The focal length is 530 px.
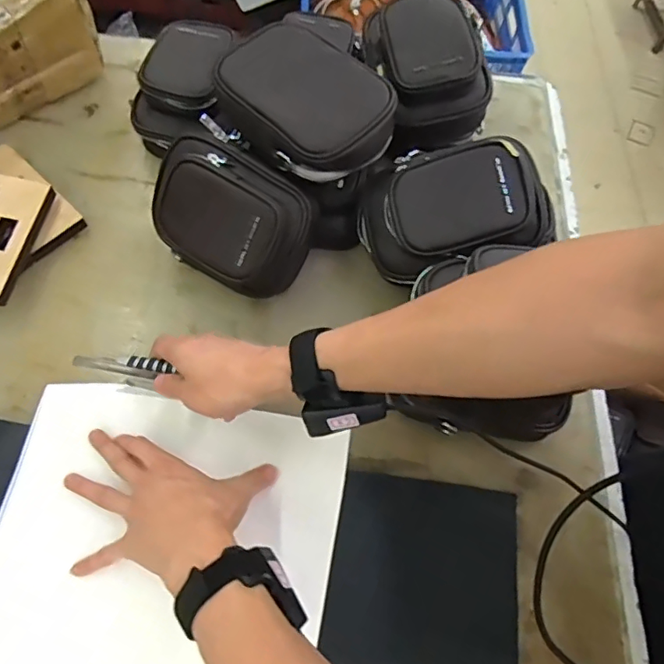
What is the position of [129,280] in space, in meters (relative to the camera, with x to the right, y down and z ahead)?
(-0.235, -0.059, 0.612)

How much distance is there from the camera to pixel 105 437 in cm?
52.0

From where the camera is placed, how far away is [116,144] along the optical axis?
2.273 ft

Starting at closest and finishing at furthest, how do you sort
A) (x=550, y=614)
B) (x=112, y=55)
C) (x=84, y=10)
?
(x=550, y=614)
(x=84, y=10)
(x=112, y=55)

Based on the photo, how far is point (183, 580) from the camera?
0.368 meters

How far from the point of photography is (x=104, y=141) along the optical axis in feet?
2.278

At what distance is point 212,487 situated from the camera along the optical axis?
0.439 m

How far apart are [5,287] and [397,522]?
0.474 m

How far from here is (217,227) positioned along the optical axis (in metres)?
0.519

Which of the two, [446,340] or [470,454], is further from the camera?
[470,454]

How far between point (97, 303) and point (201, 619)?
1.249ft

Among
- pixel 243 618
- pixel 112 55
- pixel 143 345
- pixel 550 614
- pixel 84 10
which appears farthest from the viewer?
pixel 112 55

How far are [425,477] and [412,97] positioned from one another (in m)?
0.413

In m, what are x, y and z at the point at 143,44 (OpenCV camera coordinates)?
(-0.270, -0.411, 0.764)

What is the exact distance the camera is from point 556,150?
763 millimetres

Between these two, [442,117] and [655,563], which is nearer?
[655,563]

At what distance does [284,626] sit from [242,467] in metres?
0.204

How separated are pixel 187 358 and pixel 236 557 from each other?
170 mm

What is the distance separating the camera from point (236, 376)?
0.427 m

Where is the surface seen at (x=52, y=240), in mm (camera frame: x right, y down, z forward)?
(-321, -105, 603)

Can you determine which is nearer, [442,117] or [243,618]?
[243,618]

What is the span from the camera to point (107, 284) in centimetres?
60.5

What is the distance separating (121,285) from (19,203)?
139 millimetres
